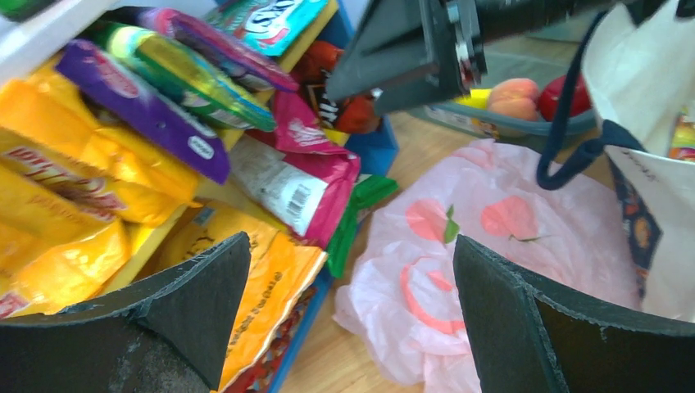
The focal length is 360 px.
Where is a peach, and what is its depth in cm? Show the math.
Position in the image: (512, 98)
Endpoints: (489, 98), (535, 100)
Span in the image = √((535 - 489)² + (100 - 98)²) = 46 px
Physical span ≈ 6.1 cm
Distance = focal length · physical span / span in the image = 360 · 6.1 / 46 = 47.7 cm
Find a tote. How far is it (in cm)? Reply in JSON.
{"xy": [633, 60], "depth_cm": 32.5}
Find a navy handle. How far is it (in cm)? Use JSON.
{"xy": [616, 137], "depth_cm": 22.8}
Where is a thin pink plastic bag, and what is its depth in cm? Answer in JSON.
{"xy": [553, 229], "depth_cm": 38.2}
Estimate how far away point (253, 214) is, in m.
0.43
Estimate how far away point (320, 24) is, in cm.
38.5
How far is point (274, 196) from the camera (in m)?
0.39
